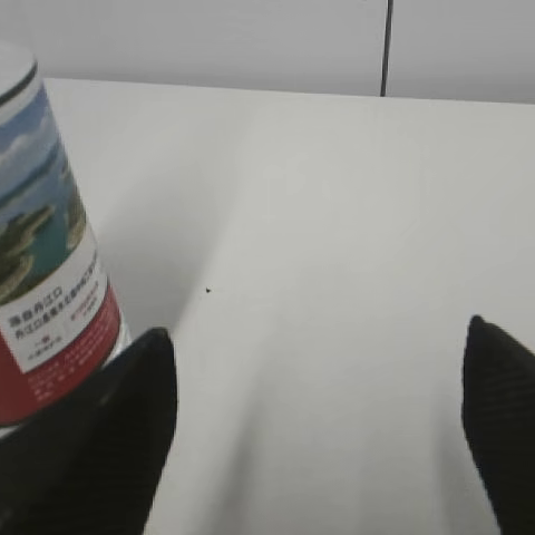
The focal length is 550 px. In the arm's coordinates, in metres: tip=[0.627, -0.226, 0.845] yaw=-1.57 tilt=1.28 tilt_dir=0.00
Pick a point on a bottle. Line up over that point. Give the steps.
Bottle: pixel (46, 323)
Going straight down, the gripper lands at: (317, 517)
Offset right in the picture ~ -0.071 m
Offset up in the picture ~ 0.023 m
Picture right, in the arm's axes = (cos(yaw), sin(yaw)) = (cos(-1.57), sin(-1.57)) = (0.001, -1.000)
Picture up, in the arm's axes = (-sin(yaw), cos(yaw)) = (1.000, 0.001)
Move = offset right * picture right + offset up * picture up = -0.071 * (0.001, -1.000) + 0.023 * (1.000, 0.001) = (0.023, 0.071) m
New position = tip + move = (0.627, -0.226) + (0.023, 0.071) = (0.650, -0.155) m
Distance to move = sqrt(0.023**2 + 0.071**2) = 0.075 m
Lined up already (within 0.02 m)? 0.075 >= 0.02, so no
